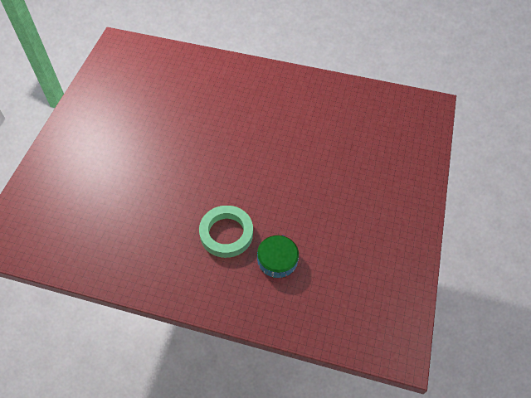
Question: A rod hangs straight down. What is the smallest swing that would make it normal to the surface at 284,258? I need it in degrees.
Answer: 0

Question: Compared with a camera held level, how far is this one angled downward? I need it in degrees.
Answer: 58

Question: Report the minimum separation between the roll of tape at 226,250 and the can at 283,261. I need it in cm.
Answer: 2.5

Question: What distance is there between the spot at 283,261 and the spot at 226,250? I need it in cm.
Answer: 12.1

